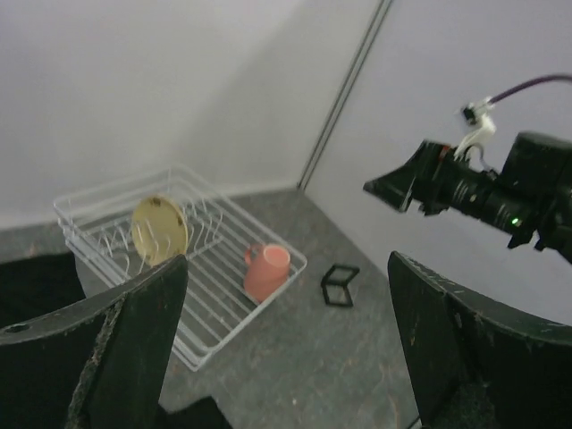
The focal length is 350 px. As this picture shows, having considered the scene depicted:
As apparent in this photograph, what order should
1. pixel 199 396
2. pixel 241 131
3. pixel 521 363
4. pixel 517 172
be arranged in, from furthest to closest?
pixel 241 131 > pixel 199 396 > pixel 517 172 > pixel 521 363

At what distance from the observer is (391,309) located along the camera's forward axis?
892 millimetres

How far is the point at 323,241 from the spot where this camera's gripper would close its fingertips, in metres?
0.868

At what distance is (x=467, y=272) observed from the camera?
86.4cm

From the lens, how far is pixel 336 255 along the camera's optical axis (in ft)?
3.222

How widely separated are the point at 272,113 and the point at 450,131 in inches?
17.71

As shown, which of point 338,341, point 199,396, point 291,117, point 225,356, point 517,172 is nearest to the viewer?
point 517,172

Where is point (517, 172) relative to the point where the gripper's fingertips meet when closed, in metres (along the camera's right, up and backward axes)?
(0.258, 0.067, -0.242)

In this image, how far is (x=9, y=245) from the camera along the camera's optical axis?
65.5cm

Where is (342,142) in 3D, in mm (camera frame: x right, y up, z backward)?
(159, 226, -1079)

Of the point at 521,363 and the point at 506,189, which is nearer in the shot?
the point at 521,363

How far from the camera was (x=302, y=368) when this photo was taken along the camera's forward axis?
0.676 metres

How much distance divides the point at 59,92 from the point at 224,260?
44.9 centimetres

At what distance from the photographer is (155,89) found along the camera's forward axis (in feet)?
2.288

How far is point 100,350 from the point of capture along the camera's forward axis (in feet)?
0.266

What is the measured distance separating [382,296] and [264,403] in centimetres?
44.5

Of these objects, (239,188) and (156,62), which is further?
(239,188)

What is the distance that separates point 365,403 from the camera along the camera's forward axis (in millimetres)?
666

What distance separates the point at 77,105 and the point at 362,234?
2.615 ft

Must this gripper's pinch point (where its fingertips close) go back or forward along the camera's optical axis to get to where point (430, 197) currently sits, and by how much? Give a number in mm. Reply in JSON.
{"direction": "forward", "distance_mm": 310}

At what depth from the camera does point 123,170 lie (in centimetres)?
77.6

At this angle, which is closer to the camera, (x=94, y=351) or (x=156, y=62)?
(x=94, y=351)

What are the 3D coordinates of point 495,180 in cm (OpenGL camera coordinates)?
(24.9, 4.4, -42.3)

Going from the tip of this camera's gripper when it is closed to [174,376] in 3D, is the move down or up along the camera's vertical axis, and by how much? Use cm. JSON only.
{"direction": "down", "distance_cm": 24.9}

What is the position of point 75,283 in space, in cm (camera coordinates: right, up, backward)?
(-39.4, -12.4, -63.5)

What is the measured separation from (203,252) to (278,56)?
1.615 feet

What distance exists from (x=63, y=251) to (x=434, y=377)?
2.502ft
